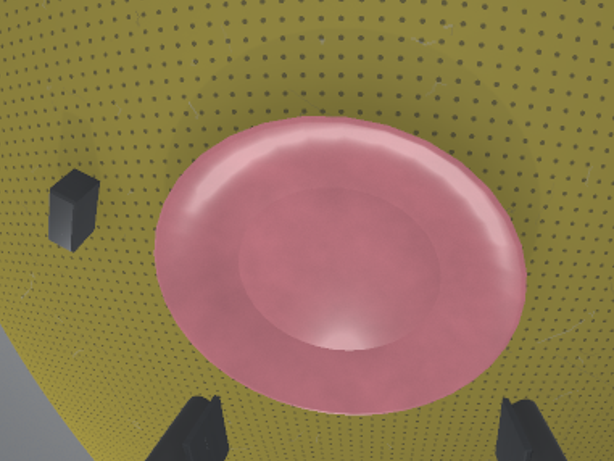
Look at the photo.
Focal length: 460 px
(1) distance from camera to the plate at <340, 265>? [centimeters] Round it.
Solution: Roughly 25 cm
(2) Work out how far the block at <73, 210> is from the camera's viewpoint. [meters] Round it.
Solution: Roughly 0.23 m
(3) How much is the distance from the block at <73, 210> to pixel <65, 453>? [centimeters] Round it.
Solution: Roughly 253 cm
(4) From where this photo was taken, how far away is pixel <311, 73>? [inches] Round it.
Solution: Roughly 8 in
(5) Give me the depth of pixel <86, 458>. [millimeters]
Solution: Roughly 2043 mm
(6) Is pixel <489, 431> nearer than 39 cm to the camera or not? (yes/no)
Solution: Yes
